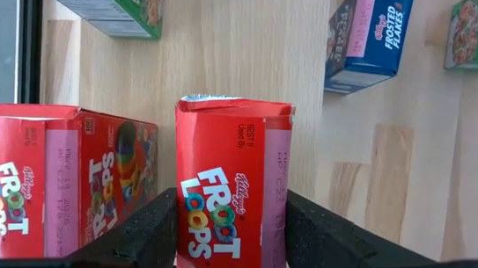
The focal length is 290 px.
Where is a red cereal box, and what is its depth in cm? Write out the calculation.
Location: (233, 130)
Endpoints: (177, 200), (285, 200)
Span in pixels = 285 - 177 = 108 px
Real span: about 3.5 cm
Depth = focal length * real span / span in pixels = 290 * 3.5 / 108 = 9.4 cm
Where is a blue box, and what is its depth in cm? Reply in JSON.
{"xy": [369, 20], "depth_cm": 21.8}
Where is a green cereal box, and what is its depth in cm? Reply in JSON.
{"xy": [122, 11], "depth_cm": 17.2}
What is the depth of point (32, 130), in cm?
10.9
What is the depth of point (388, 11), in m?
0.216
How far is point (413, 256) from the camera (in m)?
0.060
